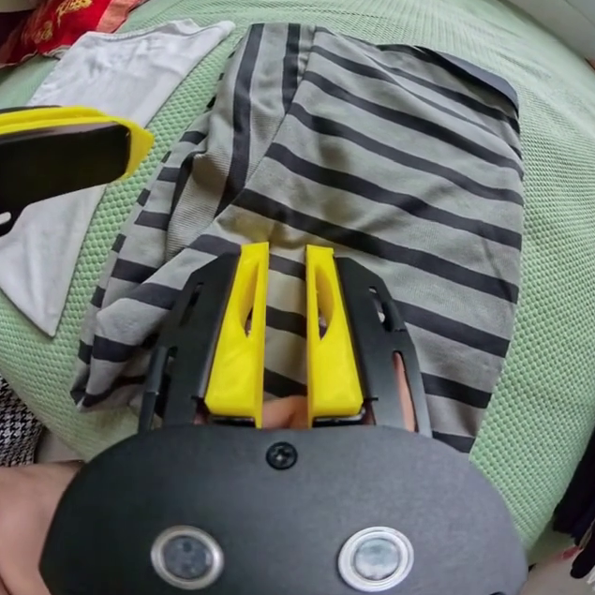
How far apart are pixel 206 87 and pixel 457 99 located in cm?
23.7

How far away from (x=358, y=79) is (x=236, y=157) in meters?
0.12

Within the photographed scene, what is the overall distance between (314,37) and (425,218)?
19.0 centimetres

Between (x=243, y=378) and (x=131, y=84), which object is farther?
(x=131, y=84)

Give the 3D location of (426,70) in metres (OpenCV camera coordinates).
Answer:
(0.126, -0.206, 0.168)

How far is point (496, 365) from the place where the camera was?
14.6 centimetres

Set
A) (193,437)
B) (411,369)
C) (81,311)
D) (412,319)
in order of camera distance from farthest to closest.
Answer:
1. (81,311)
2. (412,319)
3. (411,369)
4. (193,437)

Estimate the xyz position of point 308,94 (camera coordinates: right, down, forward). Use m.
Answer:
(0.009, -0.147, 0.154)

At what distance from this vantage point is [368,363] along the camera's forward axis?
2.91 inches

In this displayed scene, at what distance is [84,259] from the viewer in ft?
0.56

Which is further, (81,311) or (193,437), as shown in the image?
(81,311)

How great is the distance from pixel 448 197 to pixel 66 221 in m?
0.30

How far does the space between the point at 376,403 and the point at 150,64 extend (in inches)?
14.19

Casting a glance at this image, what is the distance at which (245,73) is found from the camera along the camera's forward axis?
0.509ft

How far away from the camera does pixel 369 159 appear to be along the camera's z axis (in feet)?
0.51

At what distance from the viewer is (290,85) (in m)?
0.16

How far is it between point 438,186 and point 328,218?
84 mm

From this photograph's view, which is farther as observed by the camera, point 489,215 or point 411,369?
point 489,215

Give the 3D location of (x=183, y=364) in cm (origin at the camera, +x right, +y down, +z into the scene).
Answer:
(-3.3, 2.0, 7.1)

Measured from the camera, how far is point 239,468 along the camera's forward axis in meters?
0.05

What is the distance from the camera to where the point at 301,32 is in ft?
0.53

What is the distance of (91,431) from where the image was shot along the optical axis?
6.46 inches

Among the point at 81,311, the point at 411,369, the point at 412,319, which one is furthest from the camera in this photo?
the point at 81,311
